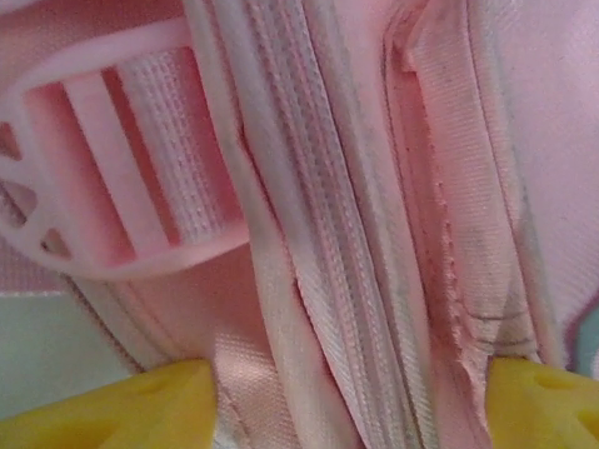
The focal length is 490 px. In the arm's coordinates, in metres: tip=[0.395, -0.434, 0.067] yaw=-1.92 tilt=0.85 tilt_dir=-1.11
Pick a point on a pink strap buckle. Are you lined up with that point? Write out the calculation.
Pink strap buckle: at (80, 183)
Going straight down, the gripper lands at: (352, 381)
Gap right in the image ~ -0.048 m
Gap up in the image ~ 0.035 m
Image right, in the arm's axes = (cos(yaw), sin(yaw)) = (cos(-1.92), sin(-1.92)) = (-0.342, -0.940)
Image up, in the arm's axes = (-sin(yaw), cos(yaw)) = (0.940, -0.342)
Move = gap right * image right + gap up * image up = -0.048 * (-0.342, -0.940) + 0.035 * (0.940, -0.342) = (0.049, 0.033) m
Target = tip + move = (0.395, -0.434) + (0.049, 0.033) = (0.444, -0.401) m
Length of the move = sqrt(0.049**2 + 0.033**2) = 0.059 m
Lined up (within 0.02 m)? 0.059 >= 0.02, so no
